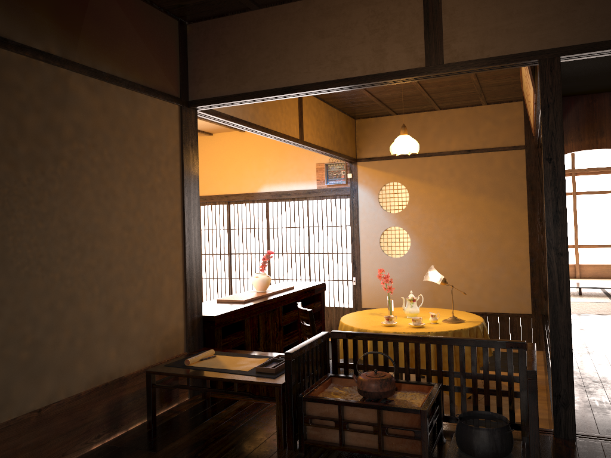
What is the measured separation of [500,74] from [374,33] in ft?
8.66

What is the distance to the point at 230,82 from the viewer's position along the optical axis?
3586 millimetres

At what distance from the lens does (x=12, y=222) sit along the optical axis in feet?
7.99

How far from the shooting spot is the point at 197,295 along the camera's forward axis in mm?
3721

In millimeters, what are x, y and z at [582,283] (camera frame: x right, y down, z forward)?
(4315, 1091, 8251)

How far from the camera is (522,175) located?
6.46 metres

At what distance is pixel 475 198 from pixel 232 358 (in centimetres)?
441

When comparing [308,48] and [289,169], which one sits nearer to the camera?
[308,48]

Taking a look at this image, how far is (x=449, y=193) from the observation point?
6.79m

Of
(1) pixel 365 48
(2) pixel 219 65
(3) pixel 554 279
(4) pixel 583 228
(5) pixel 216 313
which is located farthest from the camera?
(4) pixel 583 228

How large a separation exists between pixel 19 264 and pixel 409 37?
241 cm

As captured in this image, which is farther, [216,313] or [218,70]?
[216,313]

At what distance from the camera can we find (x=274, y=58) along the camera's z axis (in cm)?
345

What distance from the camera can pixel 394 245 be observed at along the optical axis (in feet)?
31.0

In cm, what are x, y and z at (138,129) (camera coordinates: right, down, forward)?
(-102, -52, 325)

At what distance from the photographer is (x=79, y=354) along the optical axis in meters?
2.76

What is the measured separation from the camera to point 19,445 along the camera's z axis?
241cm

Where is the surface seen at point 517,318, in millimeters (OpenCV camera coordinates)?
(2584, 1277, 6460)

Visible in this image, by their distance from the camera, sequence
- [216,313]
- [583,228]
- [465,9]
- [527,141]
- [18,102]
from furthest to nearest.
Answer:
[583,228]
[527,141]
[216,313]
[465,9]
[18,102]

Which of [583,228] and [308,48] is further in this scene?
[583,228]

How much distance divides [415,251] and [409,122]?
1.71m

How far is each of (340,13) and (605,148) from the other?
434 centimetres

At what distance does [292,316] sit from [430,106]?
10.9ft
